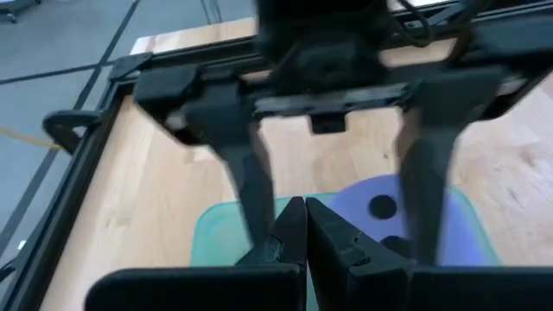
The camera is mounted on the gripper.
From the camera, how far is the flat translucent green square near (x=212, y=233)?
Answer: It's roughly 18.4 cm from the lens.
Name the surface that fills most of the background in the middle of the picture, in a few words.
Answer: a light wooden tabletop
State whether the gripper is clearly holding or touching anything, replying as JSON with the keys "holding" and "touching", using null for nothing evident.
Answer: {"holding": null, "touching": null}
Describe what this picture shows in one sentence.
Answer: A wrist camera looks past blurry dark gripper parts at a light wooden tabletop, where a flat purple item with dark round spots lies over a pale green, rounded-corner piece.
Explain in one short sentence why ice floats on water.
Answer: Ice floats because it is less dense than liquid water.
